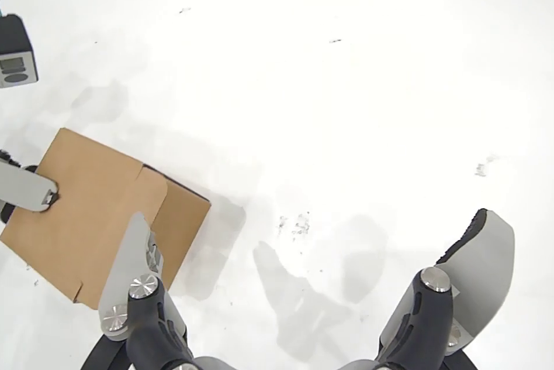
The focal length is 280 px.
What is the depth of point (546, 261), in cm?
17.2
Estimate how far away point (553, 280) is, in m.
0.168
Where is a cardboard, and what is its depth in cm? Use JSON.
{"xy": [72, 242], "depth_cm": 17.7}
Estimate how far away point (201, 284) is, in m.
0.217
